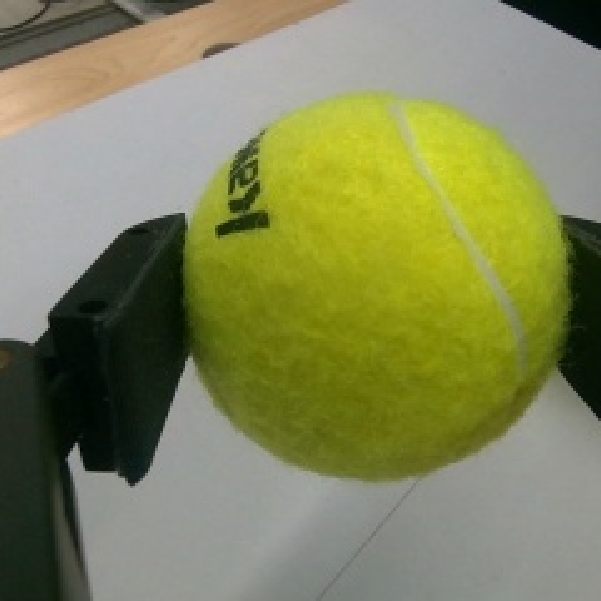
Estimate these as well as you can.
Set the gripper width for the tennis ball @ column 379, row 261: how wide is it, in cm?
Approximately 6.4cm.
